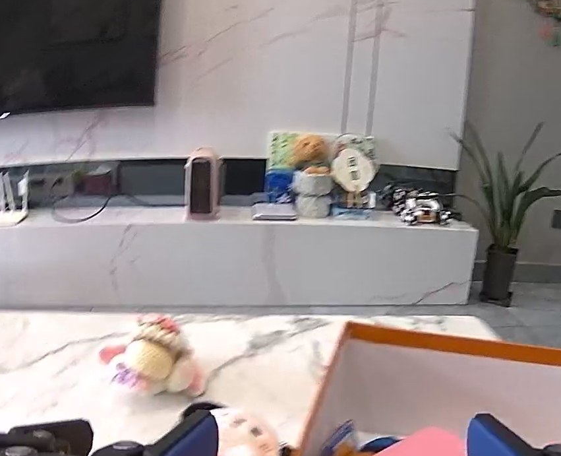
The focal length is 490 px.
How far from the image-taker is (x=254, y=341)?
2.004ft

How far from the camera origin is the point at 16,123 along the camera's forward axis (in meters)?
1.740

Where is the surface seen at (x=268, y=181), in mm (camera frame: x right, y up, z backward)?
(-46, 173, -1854)

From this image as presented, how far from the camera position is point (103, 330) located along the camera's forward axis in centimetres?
62.4

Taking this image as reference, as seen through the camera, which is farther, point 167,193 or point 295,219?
point 167,193

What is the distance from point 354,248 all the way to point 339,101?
566 mm

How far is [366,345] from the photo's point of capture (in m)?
0.401

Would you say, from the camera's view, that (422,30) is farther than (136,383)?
Yes

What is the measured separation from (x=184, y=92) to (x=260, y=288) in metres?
0.772

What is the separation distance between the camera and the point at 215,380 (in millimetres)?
519

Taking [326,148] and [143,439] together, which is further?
[326,148]

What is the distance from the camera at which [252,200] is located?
1905mm

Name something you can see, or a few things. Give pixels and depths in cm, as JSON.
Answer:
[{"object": "doll", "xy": [157, 363], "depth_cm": 45.5}]

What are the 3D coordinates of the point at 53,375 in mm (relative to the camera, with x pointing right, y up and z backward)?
(-265, -157, -509)

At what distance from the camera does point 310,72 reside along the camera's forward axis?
1788mm

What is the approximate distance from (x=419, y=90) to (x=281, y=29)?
57.5cm

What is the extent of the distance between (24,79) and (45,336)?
1380 millimetres

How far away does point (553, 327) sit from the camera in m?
1.602
